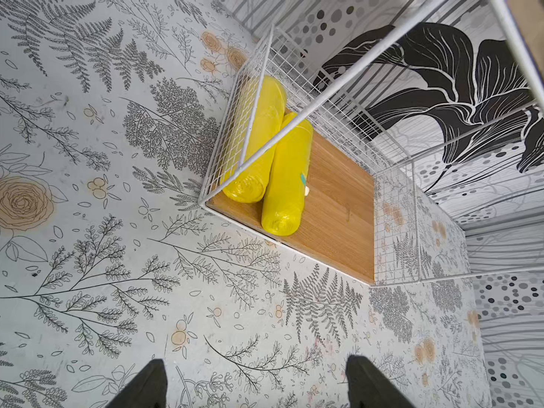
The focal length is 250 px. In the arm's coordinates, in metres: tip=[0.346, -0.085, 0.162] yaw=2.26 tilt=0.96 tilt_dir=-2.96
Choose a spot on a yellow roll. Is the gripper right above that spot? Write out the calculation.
Yellow roll: at (283, 206)
Going straight down, the gripper lands at: (152, 341)
Offset right in the picture ≈ 0.102 m
Offset up in the picture ≈ 0.119 m
Picture right, in the arm's axes = (cos(yaw), sin(yaw)) = (cos(2.26), sin(2.26)) = (-0.636, 0.772)
Picture up, in the arm's axes = (-sin(yaw), cos(yaw)) = (-0.772, -0.636)
Move = offset right * picture right + offset up * picture up = 0.102 * (-0.636, 0.772) + 0.119 * (-0.772, -0.636) = (-0.157, 0.003) m
Target = tip + move = (0.346, -0.085) + (-0.157, 0.003) = (0.189, -0.082) m
Length of the move = sqrt((-0.157)^2 + 0.003^2) = 0.157 m
Lined up (within 0.02 m)? 0.157 >= 0.02, so no
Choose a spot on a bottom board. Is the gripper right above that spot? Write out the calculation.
Bottom board: at (335, 234)
Going straight down, the gripper lands at: (152, 341)
Offset right in the picture ≈ 0.235 m
Offset up in the picture ≈ 0.124 m
Picture right, in the arm's axes = (cos(yaw), sin(yaw)) = (cos(2.26), sin(2.26)) = (-0.636, 0.772)
Picture up, in the arm's axes = (-sin(yaw), cos(yaw)) = (-0.772, -0.636)
Move = offset right * picture right + offset up * picture up = 0.235 * (-0.636, 0.772) + 0.124 * (-0.772, -0.636) = (-0.245, 0.103) m
Target = tip + move = (0.346, -0.085) + (-0.245, 0.103) = (0.101, 0.018) m
Length of the move = sqrt((-0.245)^2 + 0.103^2) = 0.266 m
Lined up (within 0.02 m)? 0.266 >= 0.02, so no
